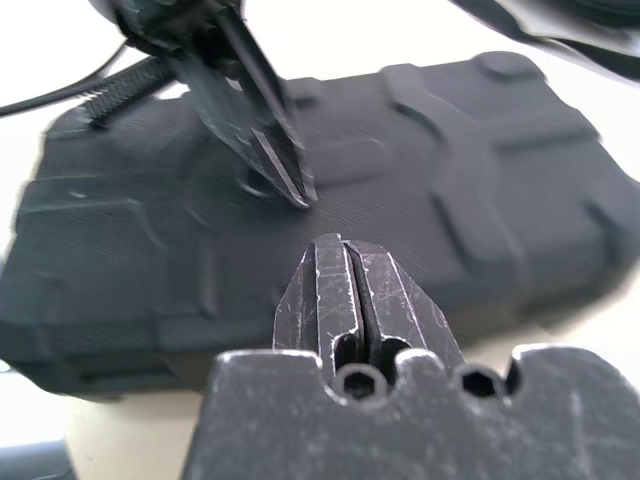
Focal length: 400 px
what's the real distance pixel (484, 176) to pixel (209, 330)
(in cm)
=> 11.5
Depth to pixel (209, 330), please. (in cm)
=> 12.4
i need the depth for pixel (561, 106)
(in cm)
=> 17.5
